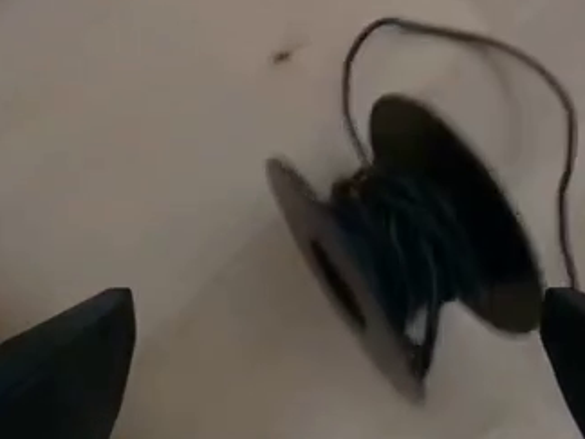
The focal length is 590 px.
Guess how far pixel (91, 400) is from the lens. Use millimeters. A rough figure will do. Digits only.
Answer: 88
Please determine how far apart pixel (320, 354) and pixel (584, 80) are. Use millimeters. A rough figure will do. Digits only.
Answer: 125
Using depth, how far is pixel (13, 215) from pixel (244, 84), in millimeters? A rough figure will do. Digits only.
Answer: 81
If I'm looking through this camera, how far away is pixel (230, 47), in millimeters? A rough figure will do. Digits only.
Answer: 185
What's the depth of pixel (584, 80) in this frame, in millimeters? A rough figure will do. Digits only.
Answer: 193
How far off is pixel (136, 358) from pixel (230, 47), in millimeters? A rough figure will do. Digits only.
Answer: 100
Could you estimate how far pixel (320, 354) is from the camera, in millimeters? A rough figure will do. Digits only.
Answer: 175
